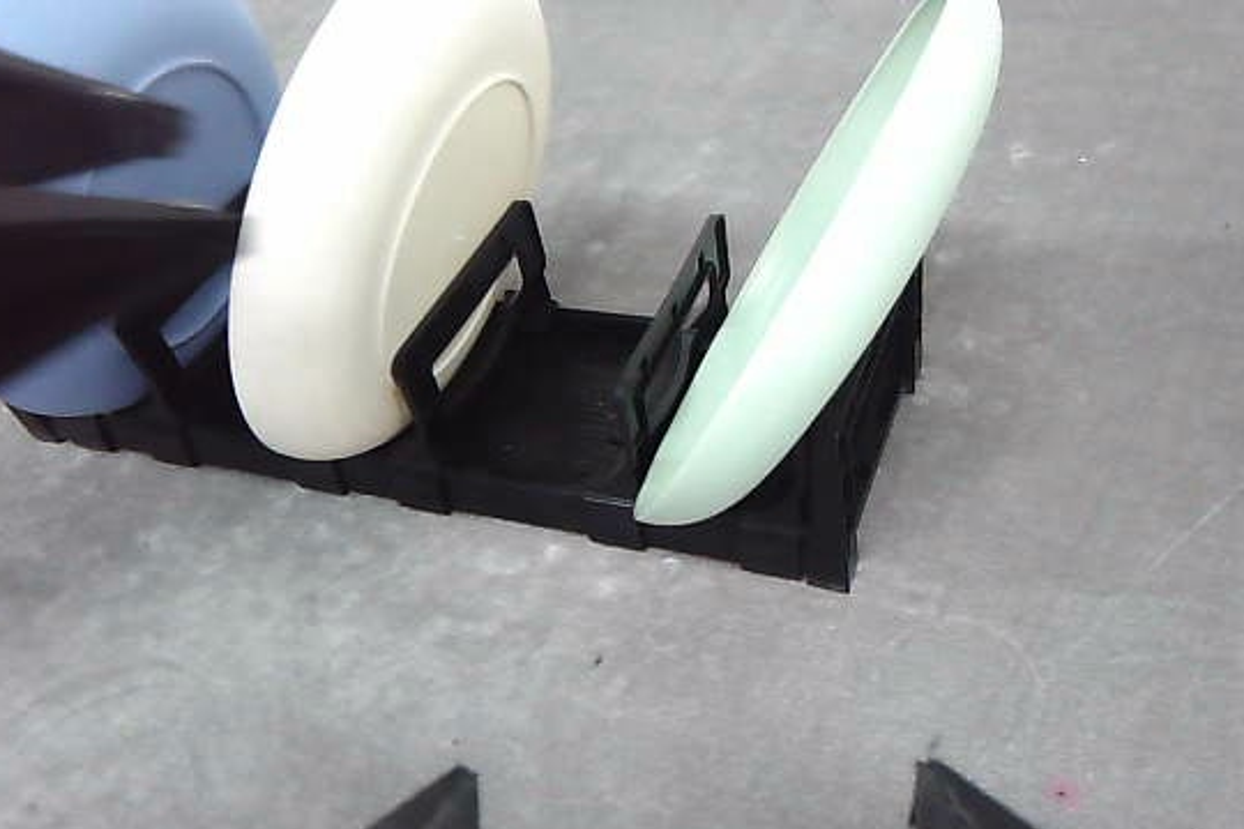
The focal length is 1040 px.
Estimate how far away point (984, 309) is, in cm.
45.0
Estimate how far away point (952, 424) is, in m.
0.410
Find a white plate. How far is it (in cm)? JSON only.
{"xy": [404, 143], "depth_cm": 31.3}
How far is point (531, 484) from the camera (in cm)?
39.5
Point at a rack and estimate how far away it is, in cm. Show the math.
Pixel: (542, 436)
Edges: (443, 513), (497, 223)
Span in the image = √((497 − 443)² + (513 − 223)²) = 295 px
True span ≈ 11.7 cm
Distance from the camera = focal length × true span ÷ span in the image = 1040 × 11.7 ÷ 295 = 41.2 cm
